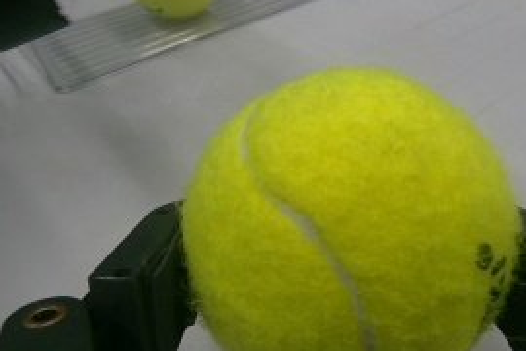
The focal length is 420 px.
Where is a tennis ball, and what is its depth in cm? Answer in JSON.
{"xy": [351, 223], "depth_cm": 6.3}
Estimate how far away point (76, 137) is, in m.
0.214
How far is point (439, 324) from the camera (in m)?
0.068
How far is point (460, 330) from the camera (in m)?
0.070
